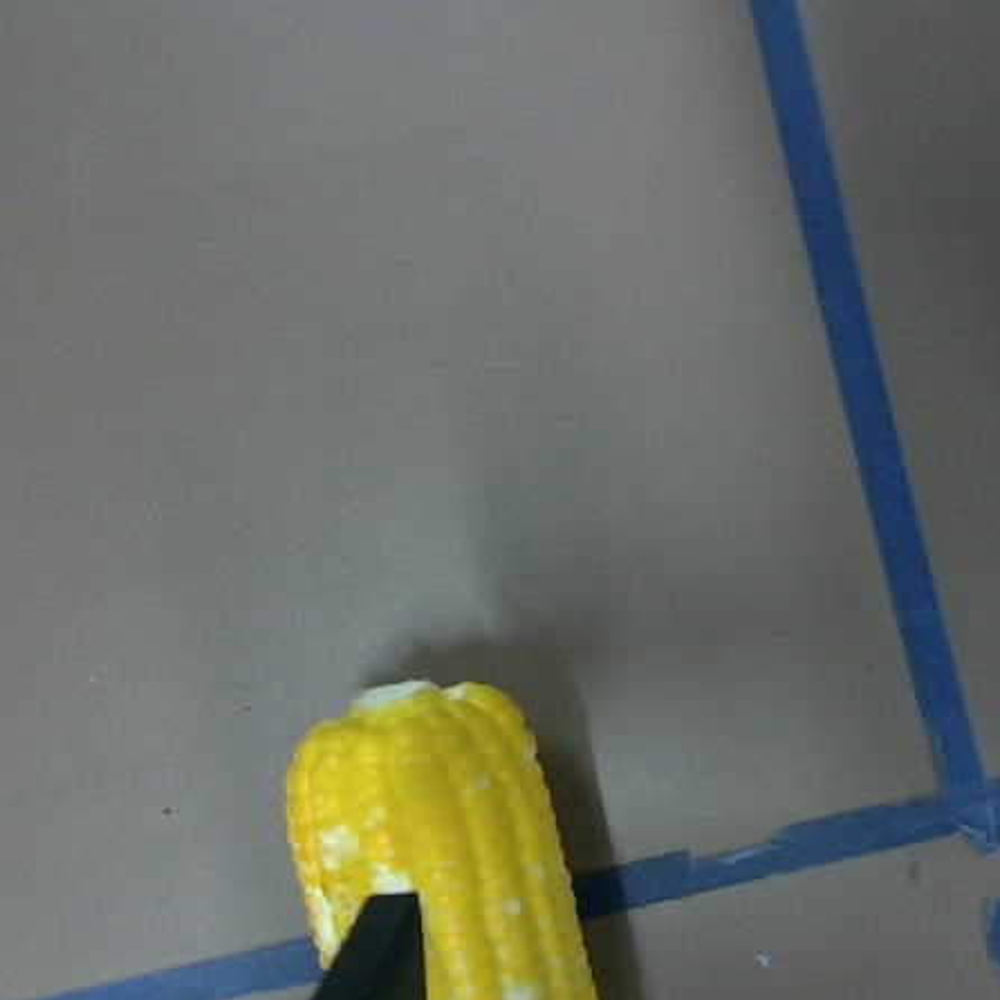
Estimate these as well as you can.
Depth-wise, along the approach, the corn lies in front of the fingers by 0.9 in.
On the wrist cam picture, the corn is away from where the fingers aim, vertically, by 0.4 in up.
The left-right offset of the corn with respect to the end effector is 2.1 in left.
